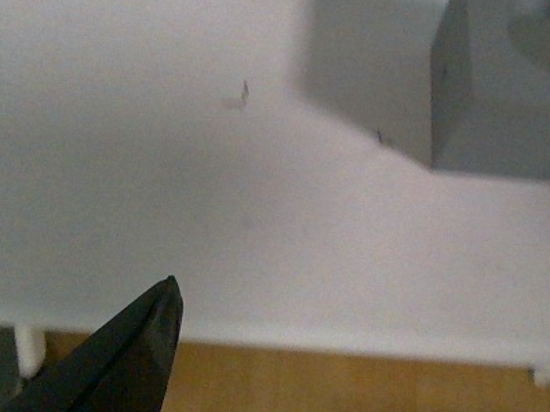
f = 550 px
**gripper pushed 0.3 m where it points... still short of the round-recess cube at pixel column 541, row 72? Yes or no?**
No

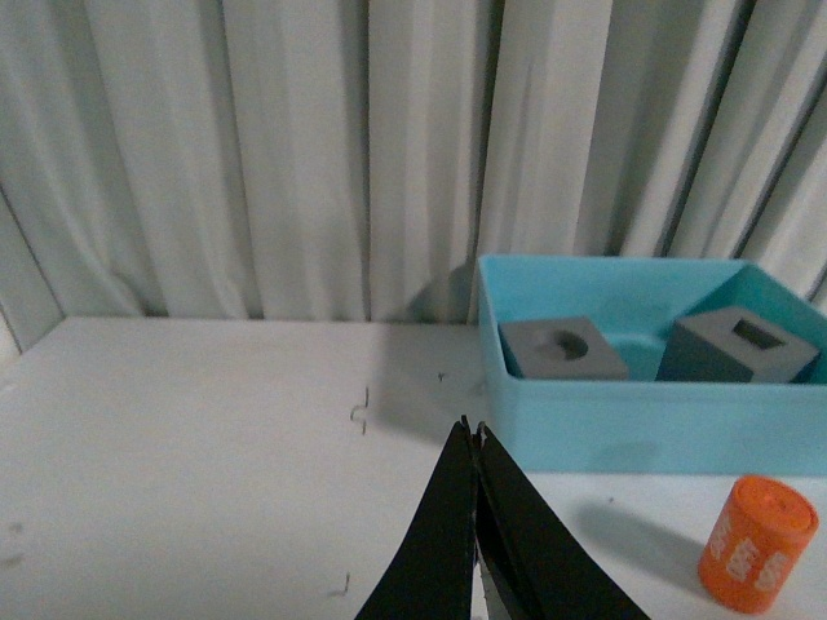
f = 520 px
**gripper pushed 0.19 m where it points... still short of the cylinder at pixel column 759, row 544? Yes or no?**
No

